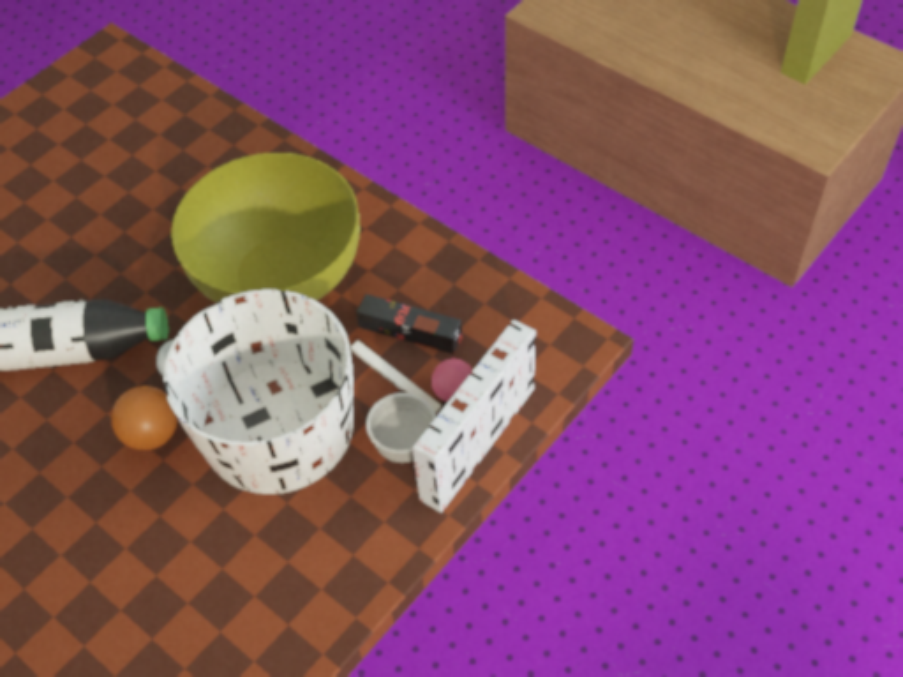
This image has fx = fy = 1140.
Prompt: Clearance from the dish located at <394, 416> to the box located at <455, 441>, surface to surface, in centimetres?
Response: Approximately 1.9 centimetres.

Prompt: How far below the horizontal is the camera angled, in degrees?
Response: Approximately 55 degrees.

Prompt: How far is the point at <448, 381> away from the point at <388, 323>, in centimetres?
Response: Approximately 9.6 centimetres.

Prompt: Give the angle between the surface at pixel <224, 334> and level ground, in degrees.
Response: Approximately 85 degrees.

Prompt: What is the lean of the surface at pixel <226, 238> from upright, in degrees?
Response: Approximately 50 degrees.

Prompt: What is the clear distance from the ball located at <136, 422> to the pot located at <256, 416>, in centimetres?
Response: Approximately 1.4 centimetres.

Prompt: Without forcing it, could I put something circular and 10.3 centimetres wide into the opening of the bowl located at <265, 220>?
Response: Yes.

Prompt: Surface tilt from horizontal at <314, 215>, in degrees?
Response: Approximately 44 degrees.

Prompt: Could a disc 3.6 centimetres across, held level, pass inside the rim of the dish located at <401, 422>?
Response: Yes.

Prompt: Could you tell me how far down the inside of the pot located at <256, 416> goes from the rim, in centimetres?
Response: Approximately 9.7 centimetres.

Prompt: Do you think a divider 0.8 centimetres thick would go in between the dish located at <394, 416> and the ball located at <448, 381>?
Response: Yes.

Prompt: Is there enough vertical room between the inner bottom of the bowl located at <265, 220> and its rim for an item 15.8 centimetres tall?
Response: No.

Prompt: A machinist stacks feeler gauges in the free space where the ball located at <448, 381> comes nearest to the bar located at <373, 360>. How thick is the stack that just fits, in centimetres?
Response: Approximately 0.5 centimetres.

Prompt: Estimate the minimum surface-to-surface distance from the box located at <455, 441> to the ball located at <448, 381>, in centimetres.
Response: Approximately 1.8 centimetres.

